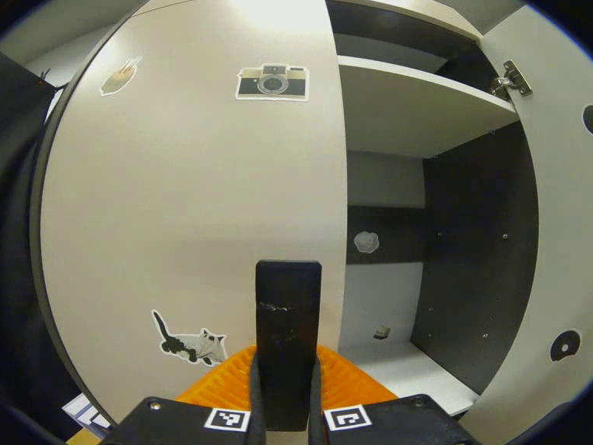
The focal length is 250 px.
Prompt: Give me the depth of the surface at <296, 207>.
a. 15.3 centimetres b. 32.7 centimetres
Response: a. 15.3 centimetres

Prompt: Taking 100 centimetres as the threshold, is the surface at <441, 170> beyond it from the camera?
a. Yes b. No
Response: b. No

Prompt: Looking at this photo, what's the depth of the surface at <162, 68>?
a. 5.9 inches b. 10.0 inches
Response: a. 5.9 inches

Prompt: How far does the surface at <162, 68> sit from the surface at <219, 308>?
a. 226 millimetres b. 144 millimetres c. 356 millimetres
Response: a. 226 millimetres

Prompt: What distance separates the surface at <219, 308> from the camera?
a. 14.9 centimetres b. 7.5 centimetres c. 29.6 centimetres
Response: a. 14.9 centimetres

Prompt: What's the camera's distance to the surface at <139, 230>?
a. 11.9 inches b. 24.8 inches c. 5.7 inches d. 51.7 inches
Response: c. 5.7 inches

